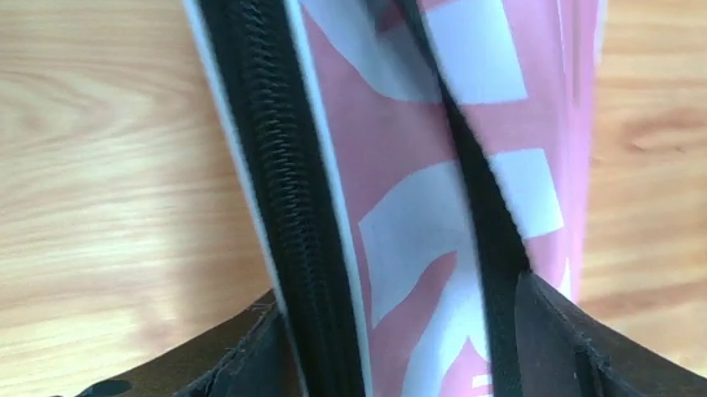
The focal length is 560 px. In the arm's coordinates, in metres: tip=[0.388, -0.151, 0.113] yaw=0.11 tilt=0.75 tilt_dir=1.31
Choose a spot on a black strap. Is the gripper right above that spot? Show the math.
Black strap: pixel (500, 248)
Going straight down, the gripper lands at: (340, 210)
Offset right in the picture ≈ 0.027 m
Offset up in the picture ≈ 0.006 m (measured parallel to the ground, though from here the point appears below the landing spot)
Picture right, in the arm's axes = (cos(yaw), sin(yaw)) = (cos(0.11), sin(0.11)) = (0.994, 0.110)
Picture up, in the arm's axes = (-sin(yaw), cos(yaw)) = (-0.110, 0.994)
Move = offset right × picture right + offset up × picture up = 0.027 × (0.994, 0.110) + 0.006 × (-0.110, 0.994) = (0.026, 0.009) m
Goal = tip + move = (0.388, -0.151) + (0.026, 0.009) = (0.414, -0.142) m
Distance to move = √(0.026² + 0.009²) = 0.028 m
Lined up (within 0.02 m)? 0.028 ≥ 0.02, so no
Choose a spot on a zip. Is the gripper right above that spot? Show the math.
Zip: pixel (260, 52)
Going straight down, the gripper lands at: (340, 210)
Offset right in the picture ≈ -0.039 m
Offset up in the picture ≈ 0.056 m
Picture right, in the arm's axes = (cos(yaw), sin(yaw)) = (cos(0.11), sin(0.11)) = (0.994, 0.110)
Picture up, in the arm's axes = (-sin(yaw), cos(yaw)) = (-0.110, 0.994)
Move = offset right × picture right + offset up × picture up = -0.039 × (0.994, 0.110) + 0.056 × (-0.110, 0.994) = (-0.045, 0.051) m
Goal = tip + move = (0.388, -0.151) + (-0.045, 0.051) = (0.343, -0.100) m
Distance to move = √((-0.045)² + 0.051²) = 0.068 m
Lined up (within 0.02 m)? 0.068 ≥ 0.02, so no
